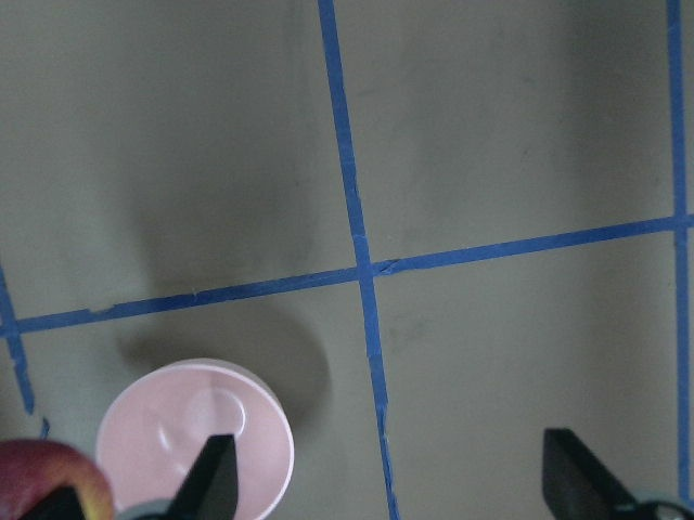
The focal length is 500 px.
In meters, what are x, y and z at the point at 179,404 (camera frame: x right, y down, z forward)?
(-0.121, 0.102, 0.360)

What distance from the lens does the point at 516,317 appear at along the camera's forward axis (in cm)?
36.9

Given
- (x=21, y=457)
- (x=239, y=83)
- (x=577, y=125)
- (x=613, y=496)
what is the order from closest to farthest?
(x=613, y=496), (x=21, y=457), (x=239, y=83), (x=577, y=125)

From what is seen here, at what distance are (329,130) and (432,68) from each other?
0.080m

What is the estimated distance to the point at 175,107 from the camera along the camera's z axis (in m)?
0.325

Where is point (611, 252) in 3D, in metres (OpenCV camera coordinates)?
(0.192, -0.006, 0.368)

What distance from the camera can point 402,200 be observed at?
1.143 feet

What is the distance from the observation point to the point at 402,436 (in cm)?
37.9

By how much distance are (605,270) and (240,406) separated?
11.21 inches

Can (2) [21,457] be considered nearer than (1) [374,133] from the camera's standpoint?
Yes

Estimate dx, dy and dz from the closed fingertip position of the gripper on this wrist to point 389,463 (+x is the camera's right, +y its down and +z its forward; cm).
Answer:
(1.9, 9.5, 22.1)

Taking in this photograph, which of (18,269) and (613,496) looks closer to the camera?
(613,496)

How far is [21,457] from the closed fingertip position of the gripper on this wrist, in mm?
181

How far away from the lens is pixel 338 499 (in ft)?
1.260

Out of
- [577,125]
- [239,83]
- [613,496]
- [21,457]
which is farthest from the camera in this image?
[577,125]

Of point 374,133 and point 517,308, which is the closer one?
point 374,133

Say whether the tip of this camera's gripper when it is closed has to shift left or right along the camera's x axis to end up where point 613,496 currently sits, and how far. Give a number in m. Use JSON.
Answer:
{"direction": "right", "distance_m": 0.046}

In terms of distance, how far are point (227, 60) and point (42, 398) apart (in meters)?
0.264

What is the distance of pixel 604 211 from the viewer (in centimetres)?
36.2

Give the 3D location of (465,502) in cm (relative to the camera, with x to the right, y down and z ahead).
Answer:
(9.2, 18.8, 39.3)

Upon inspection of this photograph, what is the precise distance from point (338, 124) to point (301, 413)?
8.18 inches

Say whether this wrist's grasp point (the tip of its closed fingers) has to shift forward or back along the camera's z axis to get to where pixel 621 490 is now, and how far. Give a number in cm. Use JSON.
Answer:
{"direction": "back", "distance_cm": 4.8}

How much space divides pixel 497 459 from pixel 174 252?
0.939ft

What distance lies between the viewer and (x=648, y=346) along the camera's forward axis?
38.3 cm

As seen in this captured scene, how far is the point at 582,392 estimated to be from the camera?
0.384m

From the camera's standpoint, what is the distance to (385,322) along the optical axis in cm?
36.2

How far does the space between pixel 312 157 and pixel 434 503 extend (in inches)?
10.96
